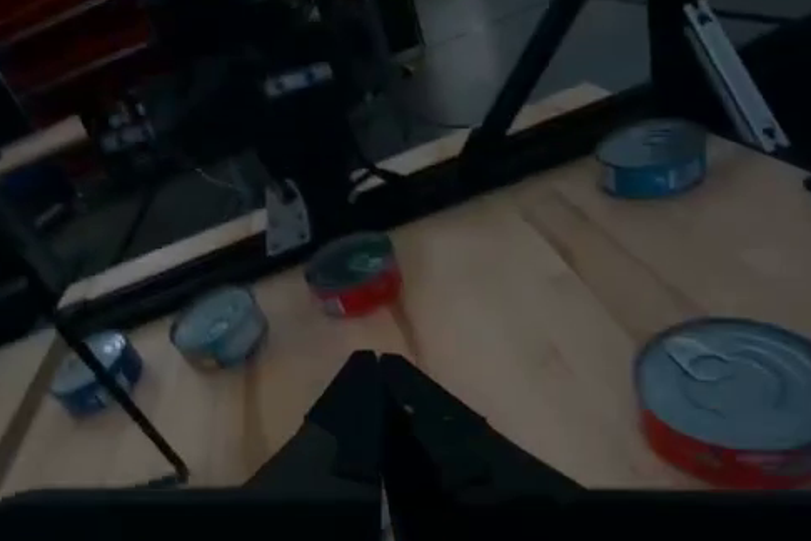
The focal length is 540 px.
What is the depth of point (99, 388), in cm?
47.0
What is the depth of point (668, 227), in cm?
41.1
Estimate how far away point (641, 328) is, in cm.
34.4
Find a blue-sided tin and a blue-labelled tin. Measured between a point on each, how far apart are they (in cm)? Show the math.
Blue-sided tin: pixel (219, 331), depth ≈ 45.7 cm
Blue-labelled tin: pixel (653, 154), depth ≈ 44.0 cm
Difference in the image plane ≈ 38.8 cm
Depth difference = 45.7 - 44.0 = 1.7 cm
Distance = √(difference in the image plane² + depth difference²) = √(38.8² + 1.7²) = 38.8 cm
